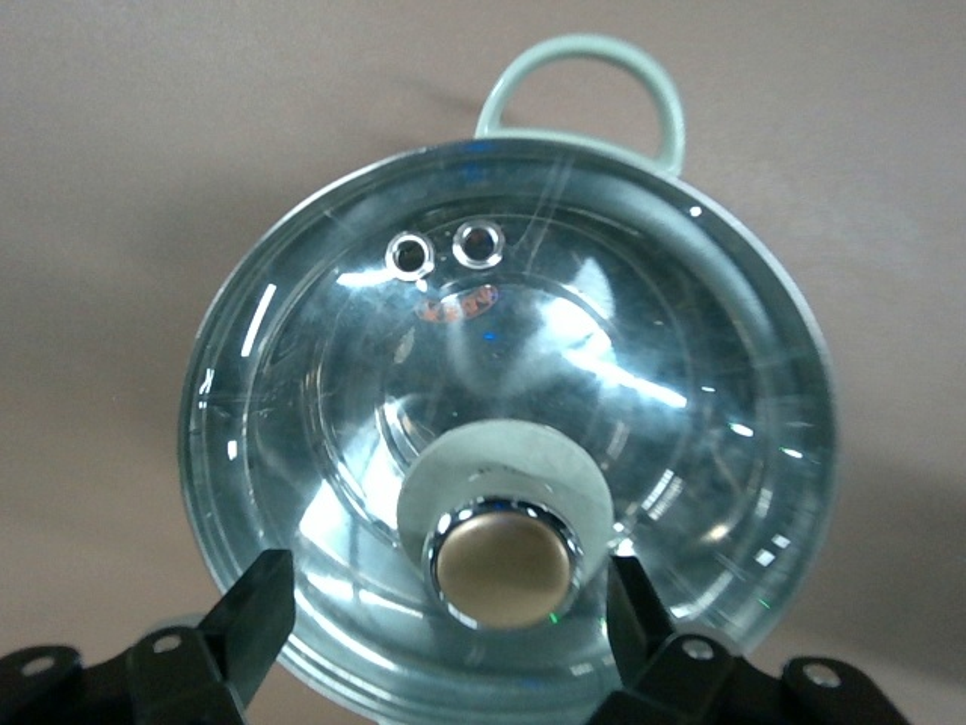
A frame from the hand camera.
What does the brass knob located at 504,573 measure across? About 3.5 cm, judging by the image.
Report the depth value at the brass knob located at 504,573. The brass knob located at 504,573 sits about 15.1 cm away.
